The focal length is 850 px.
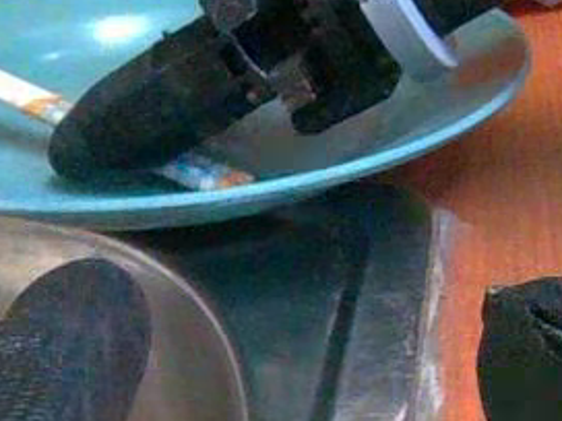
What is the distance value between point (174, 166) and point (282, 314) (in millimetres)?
65

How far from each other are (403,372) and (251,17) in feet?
0.32

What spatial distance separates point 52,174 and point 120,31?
4.83 inches

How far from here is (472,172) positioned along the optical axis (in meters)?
0.27

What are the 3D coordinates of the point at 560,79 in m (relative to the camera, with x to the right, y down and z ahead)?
(0.108, -0.050, 0.332)

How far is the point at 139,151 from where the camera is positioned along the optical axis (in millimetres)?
244

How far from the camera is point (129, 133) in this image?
24.0cm

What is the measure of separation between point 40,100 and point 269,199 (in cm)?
11.0

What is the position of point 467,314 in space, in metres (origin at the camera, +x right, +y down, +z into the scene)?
(0.047, 0.027, 0.214)

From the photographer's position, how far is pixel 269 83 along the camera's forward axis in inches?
9.03

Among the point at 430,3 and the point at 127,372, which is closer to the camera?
the point at 127,372

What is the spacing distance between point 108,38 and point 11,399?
0.31m

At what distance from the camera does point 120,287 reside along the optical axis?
98 millimetres

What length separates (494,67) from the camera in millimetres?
256

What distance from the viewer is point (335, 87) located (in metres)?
0.23

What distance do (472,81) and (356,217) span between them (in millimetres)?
56

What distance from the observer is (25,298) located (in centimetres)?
8.9

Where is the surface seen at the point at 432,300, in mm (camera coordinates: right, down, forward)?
(39, 23, 216)

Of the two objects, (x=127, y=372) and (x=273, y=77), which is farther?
(x=273, y=77)

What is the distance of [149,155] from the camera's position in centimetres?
24.6
